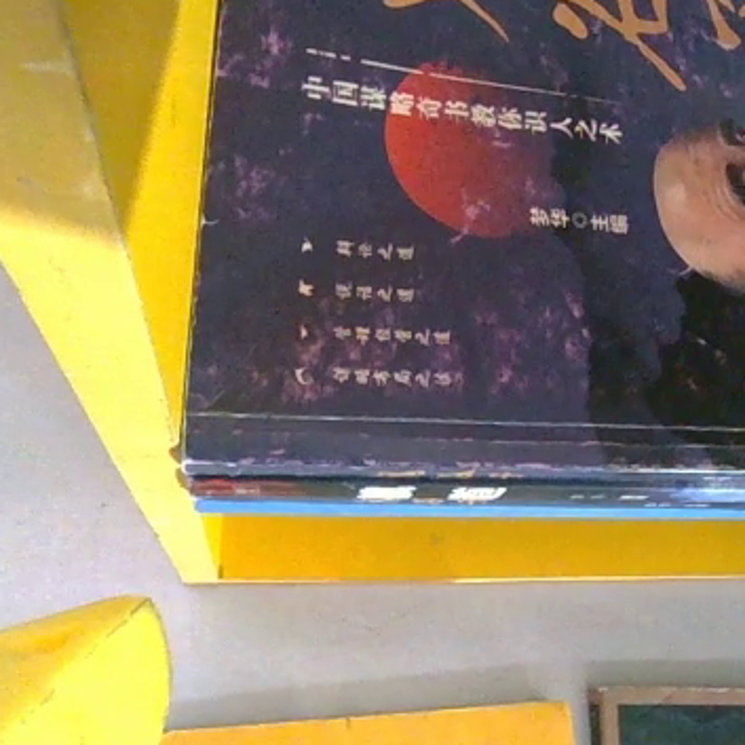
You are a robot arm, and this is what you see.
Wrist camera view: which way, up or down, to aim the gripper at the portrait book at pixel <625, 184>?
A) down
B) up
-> B
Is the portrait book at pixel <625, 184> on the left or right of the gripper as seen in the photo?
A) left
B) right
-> B
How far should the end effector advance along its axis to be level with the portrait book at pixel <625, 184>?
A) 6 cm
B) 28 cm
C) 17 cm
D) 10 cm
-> D
